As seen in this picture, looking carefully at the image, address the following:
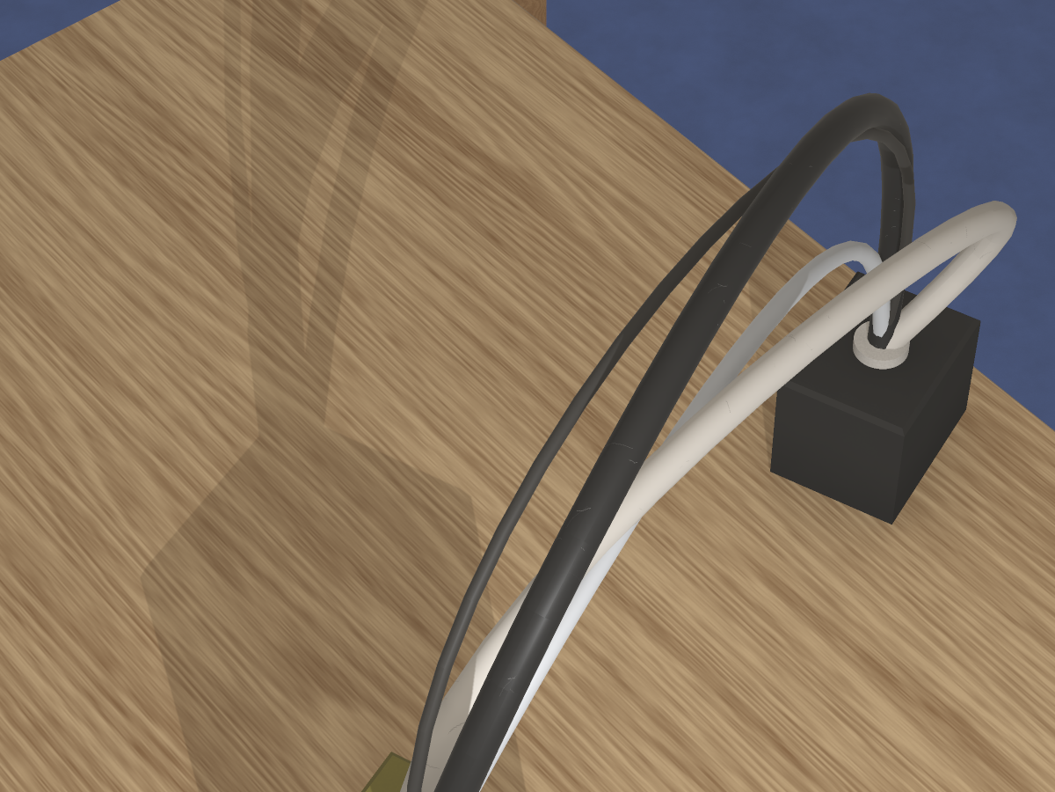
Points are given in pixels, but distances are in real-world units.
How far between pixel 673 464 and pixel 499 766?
237 millimetres

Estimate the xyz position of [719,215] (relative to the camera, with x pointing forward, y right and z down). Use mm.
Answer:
(1217, 86, -81)

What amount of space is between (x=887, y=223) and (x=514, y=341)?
201 millimetres

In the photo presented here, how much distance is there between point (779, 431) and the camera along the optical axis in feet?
3.590

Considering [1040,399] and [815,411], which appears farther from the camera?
[1040,399]

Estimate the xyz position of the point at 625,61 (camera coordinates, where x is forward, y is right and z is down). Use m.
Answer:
(2.275, 0.082, -0.281)

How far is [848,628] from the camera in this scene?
1.065 meters

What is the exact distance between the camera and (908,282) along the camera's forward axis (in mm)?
901

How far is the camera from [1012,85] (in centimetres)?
224.9

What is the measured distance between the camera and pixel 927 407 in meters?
1.070

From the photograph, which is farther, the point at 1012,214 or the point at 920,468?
the point at 920,468

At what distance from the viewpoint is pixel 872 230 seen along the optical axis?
2.140 metres

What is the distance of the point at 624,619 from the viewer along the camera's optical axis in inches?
42.08

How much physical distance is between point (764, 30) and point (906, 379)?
1.264 m

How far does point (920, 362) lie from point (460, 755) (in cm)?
38.1

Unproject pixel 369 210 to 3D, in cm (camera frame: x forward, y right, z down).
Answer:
(122.2, -7.1, -8.3)

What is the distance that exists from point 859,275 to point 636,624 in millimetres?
172

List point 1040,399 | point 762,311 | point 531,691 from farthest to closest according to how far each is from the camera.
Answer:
point 1040,399
point 762,311
point 531,691

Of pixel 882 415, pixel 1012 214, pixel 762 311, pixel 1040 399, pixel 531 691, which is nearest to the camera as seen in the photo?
pixel 531 691

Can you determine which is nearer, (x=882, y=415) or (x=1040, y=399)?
(x=882, y=415)

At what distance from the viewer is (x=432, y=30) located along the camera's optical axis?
4.272ft

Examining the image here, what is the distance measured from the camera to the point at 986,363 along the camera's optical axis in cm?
204.5

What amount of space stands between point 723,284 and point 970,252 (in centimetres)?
28.7
